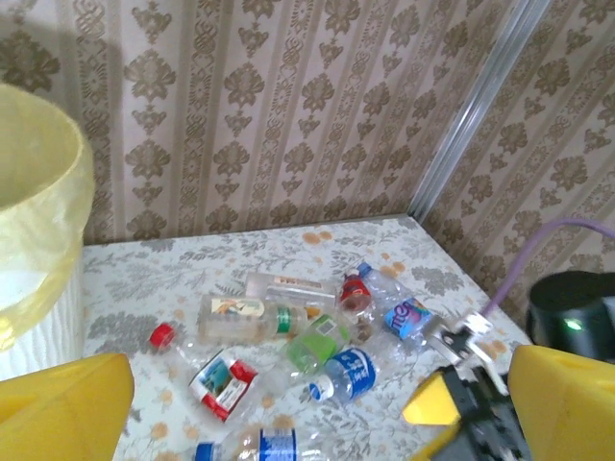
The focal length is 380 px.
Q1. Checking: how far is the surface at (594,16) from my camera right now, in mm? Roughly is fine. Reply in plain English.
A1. Close to 677mm.

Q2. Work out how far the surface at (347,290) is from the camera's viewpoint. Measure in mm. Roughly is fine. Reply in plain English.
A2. That's 672mm.

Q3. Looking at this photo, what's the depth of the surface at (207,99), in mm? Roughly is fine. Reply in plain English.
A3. Maybe 581mm.

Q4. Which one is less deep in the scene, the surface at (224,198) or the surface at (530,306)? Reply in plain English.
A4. The surface at (530,306) is in front.

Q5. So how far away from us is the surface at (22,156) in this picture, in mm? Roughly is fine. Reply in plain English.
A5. The depth is 409mm.

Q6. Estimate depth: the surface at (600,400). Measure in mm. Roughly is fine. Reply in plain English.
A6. I'd say 64mm.

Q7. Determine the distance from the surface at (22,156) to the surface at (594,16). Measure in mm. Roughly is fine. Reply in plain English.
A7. Approximately 929mm.

